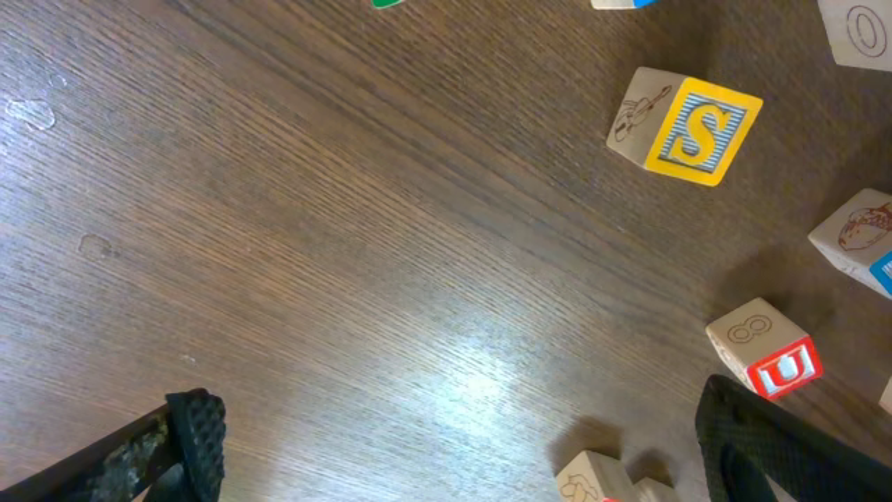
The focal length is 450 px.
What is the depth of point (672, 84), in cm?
14.2
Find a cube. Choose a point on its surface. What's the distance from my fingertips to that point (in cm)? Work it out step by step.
Where the fingertips would meet: at (442, 412), depth ≈ 9.5 cm
Cube: at (686, 119), depth ≈ 14.3 cm
Forward = object depth - fingertip depth = 14.3 - 9.5 = 4.8 cm
Right of the fingertips ≈ 7.7 cm
Down from the fingertips ≈ -7.6 cm
Straight-line distance = √(forward² + right² + down²) = √(4.8² + 7.7² + (-7.6)²) = 11.8 cm
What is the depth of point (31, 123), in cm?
15.3
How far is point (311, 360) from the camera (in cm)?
21.2
